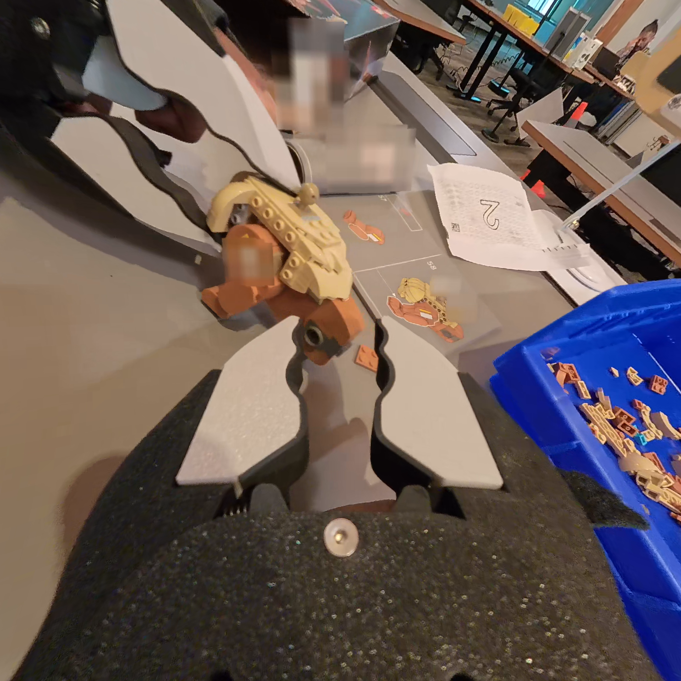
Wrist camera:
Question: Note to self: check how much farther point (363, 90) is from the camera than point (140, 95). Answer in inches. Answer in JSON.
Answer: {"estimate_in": 12.6}

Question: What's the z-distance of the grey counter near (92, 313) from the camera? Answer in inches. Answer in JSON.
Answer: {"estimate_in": 6.2}

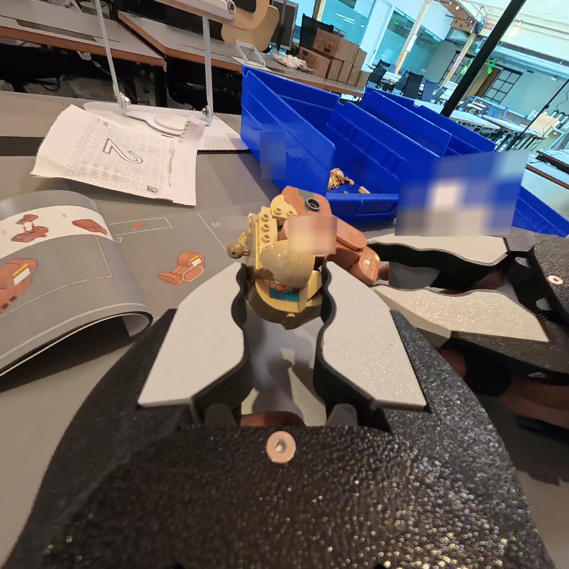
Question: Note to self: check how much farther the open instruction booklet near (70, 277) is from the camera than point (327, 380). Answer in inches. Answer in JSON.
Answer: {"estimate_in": 3.0}

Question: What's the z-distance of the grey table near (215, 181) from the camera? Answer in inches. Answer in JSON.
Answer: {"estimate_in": 13.2}

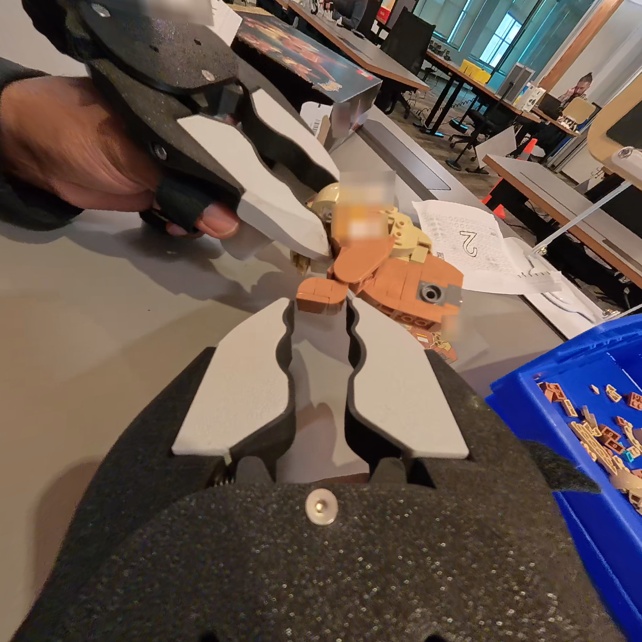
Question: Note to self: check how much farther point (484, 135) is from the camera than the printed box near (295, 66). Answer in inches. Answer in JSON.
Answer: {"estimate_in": 153.9}

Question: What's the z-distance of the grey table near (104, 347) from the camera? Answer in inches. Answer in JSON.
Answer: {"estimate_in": 6.2}

